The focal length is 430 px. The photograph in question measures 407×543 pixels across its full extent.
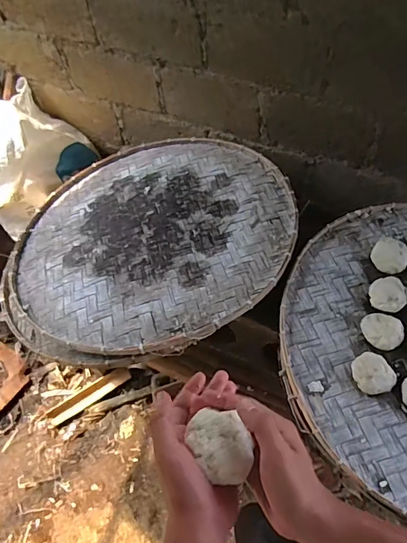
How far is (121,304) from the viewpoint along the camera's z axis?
0.925 metres

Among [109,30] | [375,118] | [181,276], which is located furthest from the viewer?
[109,30]

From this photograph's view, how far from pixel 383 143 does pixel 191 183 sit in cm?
51.2

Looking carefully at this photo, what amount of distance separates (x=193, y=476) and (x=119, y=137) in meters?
1.314

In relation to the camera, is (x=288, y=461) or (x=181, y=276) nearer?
(x=288, y=461)

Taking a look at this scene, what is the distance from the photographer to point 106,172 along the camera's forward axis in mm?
1284

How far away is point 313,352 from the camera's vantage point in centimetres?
84.4

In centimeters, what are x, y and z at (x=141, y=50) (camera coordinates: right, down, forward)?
(-16.4, -59.5, 119.8)

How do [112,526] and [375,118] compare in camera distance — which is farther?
[112,526]

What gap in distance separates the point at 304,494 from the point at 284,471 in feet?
0.087

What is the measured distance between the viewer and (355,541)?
358mm

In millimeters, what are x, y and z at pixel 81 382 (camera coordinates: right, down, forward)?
(-426, 393, 1517)

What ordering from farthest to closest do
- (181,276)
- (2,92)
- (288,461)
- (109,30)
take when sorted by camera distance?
(2,92)
(109,30)
(181,276)
(288,461)

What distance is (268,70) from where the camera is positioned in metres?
1.081

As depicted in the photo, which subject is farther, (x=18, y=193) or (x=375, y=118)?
(x=18, y=193)

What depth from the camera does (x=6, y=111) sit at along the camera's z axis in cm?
129.4

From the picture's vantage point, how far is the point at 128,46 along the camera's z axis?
1.204 m

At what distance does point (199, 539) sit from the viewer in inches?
14.18

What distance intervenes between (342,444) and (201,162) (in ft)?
2.661

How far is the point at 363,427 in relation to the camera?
75.9 centimetres

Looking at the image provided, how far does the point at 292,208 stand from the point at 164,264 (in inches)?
13.47

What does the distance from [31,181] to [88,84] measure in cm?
34.9

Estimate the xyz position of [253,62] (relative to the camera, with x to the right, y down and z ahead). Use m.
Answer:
(0.125, -0.515, 1.083)
